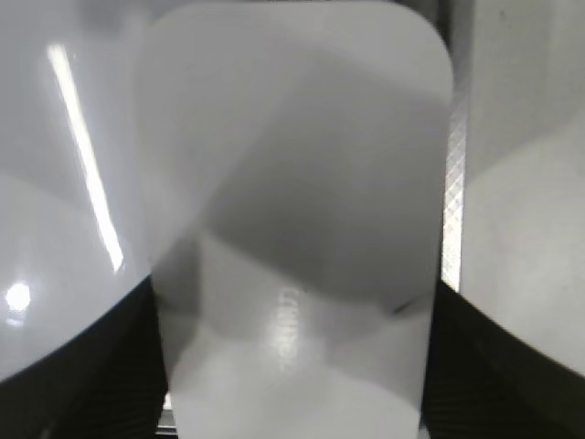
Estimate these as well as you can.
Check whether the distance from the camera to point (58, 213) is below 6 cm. no
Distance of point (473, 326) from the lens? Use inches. 3.5 in
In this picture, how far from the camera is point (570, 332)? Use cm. 15.6 cm
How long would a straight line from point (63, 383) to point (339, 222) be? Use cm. 5.7 cm
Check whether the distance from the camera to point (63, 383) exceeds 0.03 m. yes
